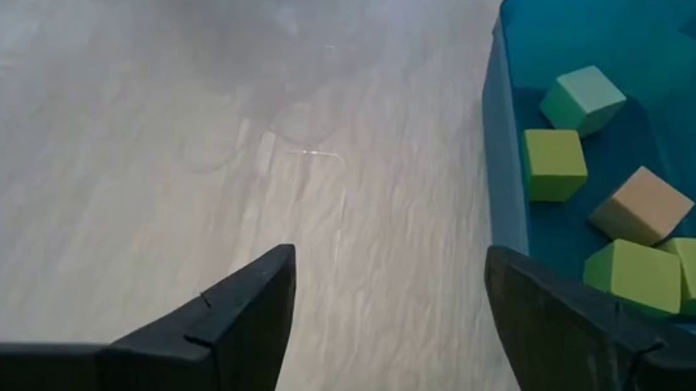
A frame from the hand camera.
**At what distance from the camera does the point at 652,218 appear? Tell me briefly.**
21.0 cm, roughly.

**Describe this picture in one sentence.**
Two dark gripper fingers are open over a pale, streaked surface, with a blue-teal container of green, yellowish and tan cubes on the right.

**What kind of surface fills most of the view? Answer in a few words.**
A pale, greyish surface with wood-like streaks

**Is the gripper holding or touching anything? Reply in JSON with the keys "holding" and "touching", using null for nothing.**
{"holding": null, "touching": null}

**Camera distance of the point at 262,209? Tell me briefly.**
It's roughly 25.4 cm from the lens.

